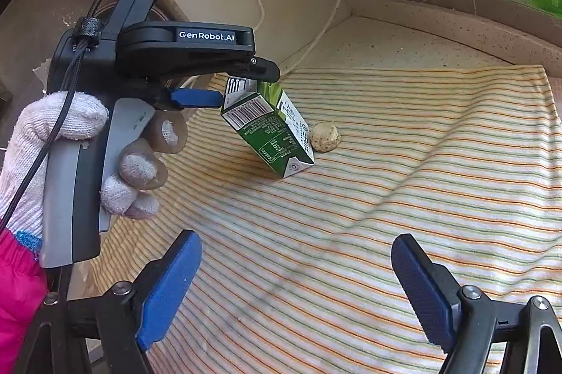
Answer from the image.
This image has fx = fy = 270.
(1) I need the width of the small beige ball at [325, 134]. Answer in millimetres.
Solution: 31
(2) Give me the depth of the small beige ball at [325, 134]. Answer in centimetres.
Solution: 27.8
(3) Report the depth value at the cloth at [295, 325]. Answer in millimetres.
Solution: 176
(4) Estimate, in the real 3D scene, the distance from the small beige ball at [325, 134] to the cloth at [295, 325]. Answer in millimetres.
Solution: 182
